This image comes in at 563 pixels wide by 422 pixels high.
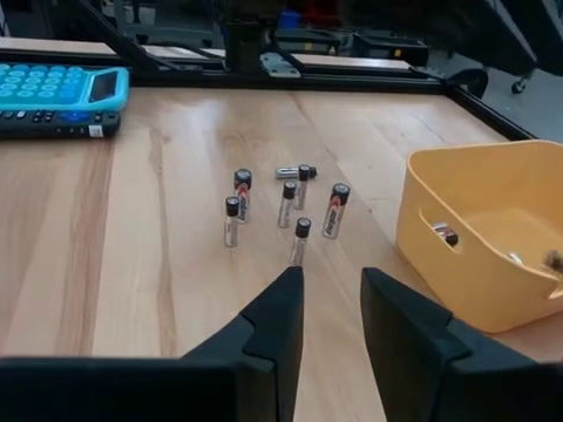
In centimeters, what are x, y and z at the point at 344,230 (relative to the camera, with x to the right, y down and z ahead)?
(5.7, 1.7, 33.8)

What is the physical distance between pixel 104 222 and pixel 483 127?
1.772 ft

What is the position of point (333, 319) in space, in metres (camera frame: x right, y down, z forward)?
(0.037, 0.075, 0.261)

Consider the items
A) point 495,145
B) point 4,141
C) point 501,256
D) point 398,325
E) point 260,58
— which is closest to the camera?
point 398,325

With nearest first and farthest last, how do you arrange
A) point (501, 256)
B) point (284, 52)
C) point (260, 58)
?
1. point (501, 256)
2. point (260, 58)
3. point (284, 52)

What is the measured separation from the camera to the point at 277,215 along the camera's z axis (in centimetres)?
34.6

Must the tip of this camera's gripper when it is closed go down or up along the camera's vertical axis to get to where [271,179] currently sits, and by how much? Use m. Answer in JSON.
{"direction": "up", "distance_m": 0.051}

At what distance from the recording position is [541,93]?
3.55m

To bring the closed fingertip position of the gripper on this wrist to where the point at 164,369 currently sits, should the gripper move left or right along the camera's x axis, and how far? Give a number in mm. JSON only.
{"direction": "left", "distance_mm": 26}

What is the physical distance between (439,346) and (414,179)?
0.23 metres

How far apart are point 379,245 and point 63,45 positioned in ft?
1.85

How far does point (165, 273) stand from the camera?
276 mm

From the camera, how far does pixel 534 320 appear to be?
262 millimetres

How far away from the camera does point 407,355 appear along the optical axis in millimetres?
71

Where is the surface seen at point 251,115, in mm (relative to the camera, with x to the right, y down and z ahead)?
(-38, -125, 499)

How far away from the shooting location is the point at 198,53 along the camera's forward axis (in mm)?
605

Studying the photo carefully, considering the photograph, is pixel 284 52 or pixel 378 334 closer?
pixel 378 334

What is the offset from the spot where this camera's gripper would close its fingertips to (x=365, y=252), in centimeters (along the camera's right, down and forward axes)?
(5.6, 1.6, 21.1)

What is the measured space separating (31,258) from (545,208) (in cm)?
45.3

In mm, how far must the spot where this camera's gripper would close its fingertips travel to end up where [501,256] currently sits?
154

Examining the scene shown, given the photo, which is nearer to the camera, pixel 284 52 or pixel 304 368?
pixel 304 368

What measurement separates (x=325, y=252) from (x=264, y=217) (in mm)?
65

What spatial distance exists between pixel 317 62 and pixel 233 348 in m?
0.67

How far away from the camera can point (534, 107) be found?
125.71 inches

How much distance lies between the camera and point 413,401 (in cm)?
6.9

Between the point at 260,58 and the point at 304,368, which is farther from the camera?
the point at 260,58

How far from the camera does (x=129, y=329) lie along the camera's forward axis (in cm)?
23.8
